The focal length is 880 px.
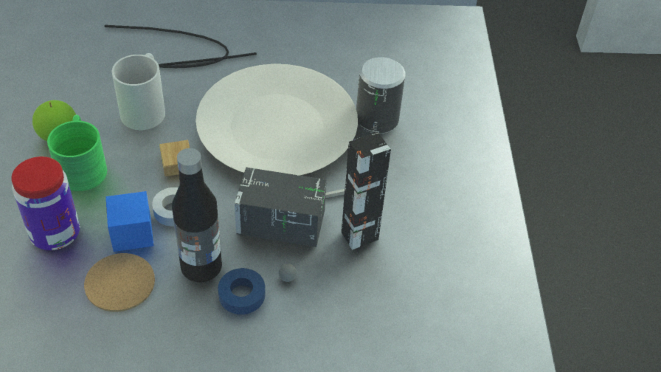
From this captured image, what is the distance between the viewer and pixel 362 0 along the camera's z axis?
1.814 metres

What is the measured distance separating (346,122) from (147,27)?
439 mm

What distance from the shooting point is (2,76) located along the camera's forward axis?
152.5 centimetres

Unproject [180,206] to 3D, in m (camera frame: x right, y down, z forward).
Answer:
(-0.196, 0.027, 1.151)

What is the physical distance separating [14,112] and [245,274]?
1.719 feet

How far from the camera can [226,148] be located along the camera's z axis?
1.418 m

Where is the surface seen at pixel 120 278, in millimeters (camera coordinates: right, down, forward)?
(-299, 132, 1254)

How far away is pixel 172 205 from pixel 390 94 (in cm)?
42.3

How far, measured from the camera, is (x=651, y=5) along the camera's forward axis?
266.8cm

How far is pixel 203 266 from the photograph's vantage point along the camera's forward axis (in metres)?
1.233

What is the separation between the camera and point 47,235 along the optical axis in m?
1.253

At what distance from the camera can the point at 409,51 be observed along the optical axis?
1.616m

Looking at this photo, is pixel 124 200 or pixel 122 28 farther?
pixel 122 28

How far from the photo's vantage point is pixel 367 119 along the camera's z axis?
4.756ft

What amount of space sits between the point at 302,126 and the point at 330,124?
0.046 m

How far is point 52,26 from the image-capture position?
1.618 m

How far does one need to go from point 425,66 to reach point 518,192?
32.3 centimetres

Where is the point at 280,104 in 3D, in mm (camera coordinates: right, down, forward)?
(-85, -139, 1503)

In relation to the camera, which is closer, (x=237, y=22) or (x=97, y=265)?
(x=97, y=265)

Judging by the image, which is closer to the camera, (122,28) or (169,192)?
(169,192)

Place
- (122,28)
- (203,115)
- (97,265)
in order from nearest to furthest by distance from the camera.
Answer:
(97,265) < (203,115) < (122,28)

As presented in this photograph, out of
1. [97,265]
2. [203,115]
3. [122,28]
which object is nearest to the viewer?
[97,265]

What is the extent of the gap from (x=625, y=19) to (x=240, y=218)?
6.052 ft
